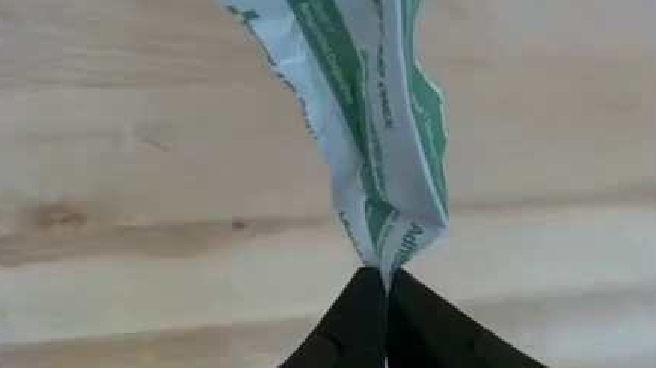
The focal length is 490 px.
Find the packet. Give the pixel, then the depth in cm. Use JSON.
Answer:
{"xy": [385, 251], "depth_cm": 10.4}

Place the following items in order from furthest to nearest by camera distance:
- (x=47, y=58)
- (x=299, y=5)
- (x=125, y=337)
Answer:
1. (x=125, y=337)
2. (x=47, y=58)
3. (x=299, y=5)

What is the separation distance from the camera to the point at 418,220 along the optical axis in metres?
0.100

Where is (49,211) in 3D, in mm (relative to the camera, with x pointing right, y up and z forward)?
(-87, -9, 152)

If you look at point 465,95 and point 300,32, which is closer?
point 300,32

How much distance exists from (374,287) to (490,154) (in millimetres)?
84

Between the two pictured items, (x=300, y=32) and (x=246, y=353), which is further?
(x=246, y=353)

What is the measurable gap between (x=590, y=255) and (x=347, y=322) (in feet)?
0.478

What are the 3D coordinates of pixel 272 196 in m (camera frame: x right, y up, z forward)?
(-0.018, -0.004, 0.158)

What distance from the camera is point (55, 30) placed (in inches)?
4.98

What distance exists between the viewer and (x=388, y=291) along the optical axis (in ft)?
0.300

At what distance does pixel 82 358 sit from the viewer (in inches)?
7.27

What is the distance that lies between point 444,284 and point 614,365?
106mm

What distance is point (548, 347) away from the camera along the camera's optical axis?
20.9cm

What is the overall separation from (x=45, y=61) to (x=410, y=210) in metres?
0.104

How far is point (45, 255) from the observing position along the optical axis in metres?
0.160

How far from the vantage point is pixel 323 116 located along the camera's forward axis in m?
0.101

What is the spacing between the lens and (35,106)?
5.34 inches
